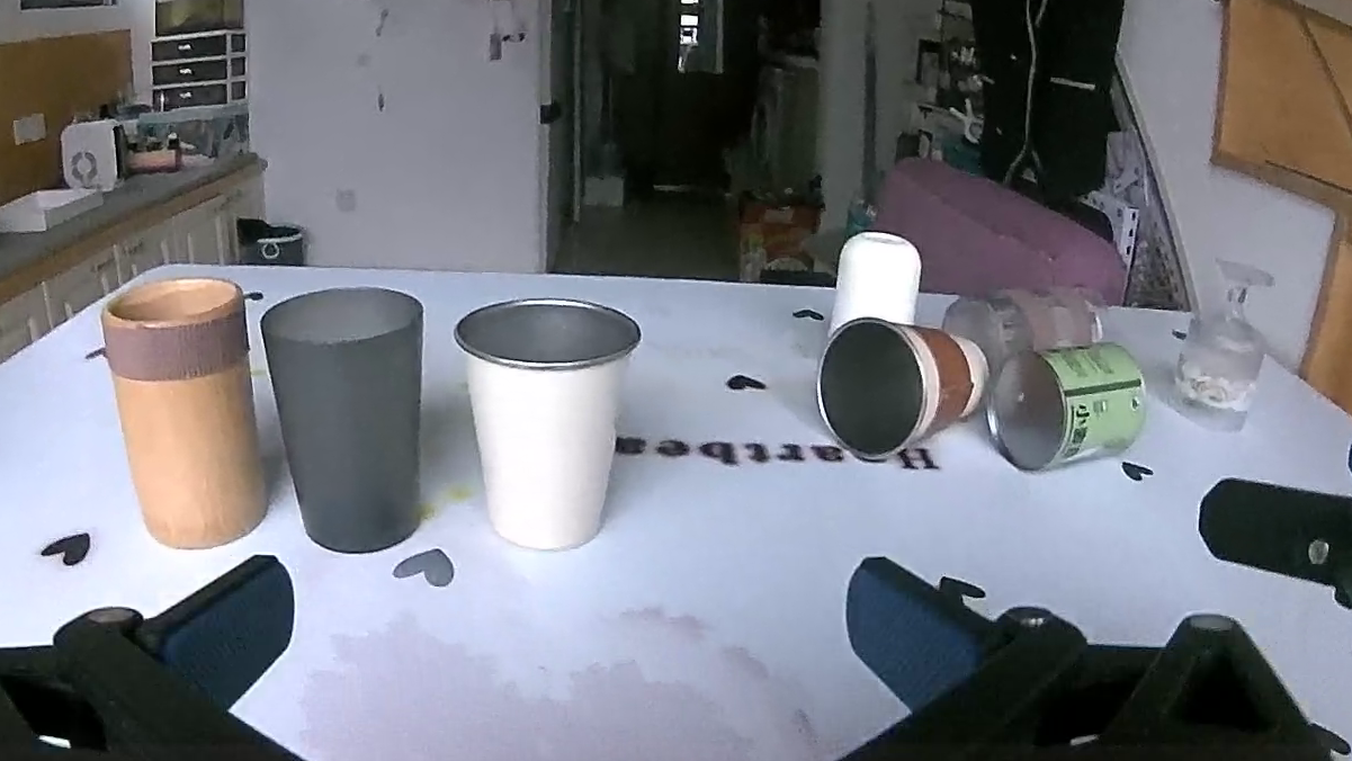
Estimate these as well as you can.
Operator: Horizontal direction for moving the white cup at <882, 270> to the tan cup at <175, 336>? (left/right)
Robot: Left.
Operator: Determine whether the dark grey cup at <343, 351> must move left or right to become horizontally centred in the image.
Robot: Right.
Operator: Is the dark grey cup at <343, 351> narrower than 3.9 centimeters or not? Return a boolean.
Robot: False
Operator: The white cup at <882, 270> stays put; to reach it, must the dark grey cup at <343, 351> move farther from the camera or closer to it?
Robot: Farther.
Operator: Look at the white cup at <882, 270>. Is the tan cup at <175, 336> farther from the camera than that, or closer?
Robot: Closer.
